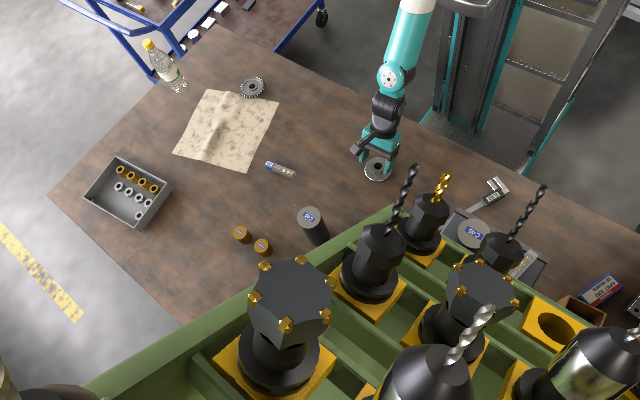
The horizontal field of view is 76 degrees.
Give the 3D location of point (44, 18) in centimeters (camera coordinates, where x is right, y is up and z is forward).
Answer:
(-217.5, 143.3, 321.9)

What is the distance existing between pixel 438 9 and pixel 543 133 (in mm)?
1236

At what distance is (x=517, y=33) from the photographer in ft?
5.080

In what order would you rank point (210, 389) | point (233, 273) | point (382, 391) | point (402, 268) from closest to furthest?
point (382, 391) < point (210, 389) < point (402, 268) < point (233, 273)

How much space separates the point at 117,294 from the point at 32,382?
22.08 inches

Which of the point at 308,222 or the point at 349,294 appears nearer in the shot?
the point at 349,294

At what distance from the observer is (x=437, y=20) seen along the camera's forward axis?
2491 millimetres

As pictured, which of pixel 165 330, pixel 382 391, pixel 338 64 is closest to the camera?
pixel 382 391

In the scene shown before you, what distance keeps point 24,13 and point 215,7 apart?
73.81 inches

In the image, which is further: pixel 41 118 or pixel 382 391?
pixel 41 118

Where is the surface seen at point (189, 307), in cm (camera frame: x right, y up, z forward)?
(-36.3, -29.9, 113.3)

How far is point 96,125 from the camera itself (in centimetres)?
264.9

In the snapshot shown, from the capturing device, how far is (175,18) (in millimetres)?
1699

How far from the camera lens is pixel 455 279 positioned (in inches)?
14.33

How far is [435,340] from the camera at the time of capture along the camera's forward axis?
0.386 m

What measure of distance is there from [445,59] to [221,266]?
125.7 centimetres

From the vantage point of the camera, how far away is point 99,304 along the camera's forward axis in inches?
83.74

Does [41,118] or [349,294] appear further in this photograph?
[41,118]

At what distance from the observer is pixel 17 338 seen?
2.133 m

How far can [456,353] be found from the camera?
20.8 cm

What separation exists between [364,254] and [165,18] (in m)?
1.642

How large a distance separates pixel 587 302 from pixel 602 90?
1.639 metres

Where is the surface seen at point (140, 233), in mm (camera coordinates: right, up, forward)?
(-554, -103, 1259)
